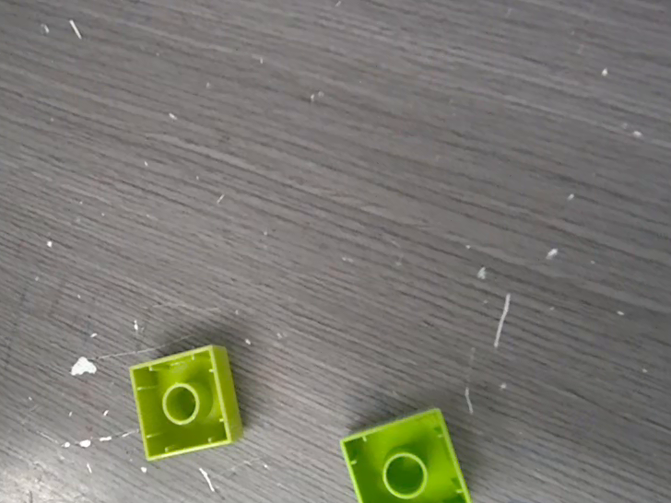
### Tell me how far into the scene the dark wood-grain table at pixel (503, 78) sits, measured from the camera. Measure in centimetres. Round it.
About 23 centimetres.

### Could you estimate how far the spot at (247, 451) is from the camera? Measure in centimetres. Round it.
Estimated at 22 centimetres.

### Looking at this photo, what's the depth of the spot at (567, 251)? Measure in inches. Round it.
Somewhere near 9 inches.

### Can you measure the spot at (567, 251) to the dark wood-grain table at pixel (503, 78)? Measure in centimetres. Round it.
They're about 6 centimetres apart.

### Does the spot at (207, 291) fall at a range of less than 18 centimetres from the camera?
No

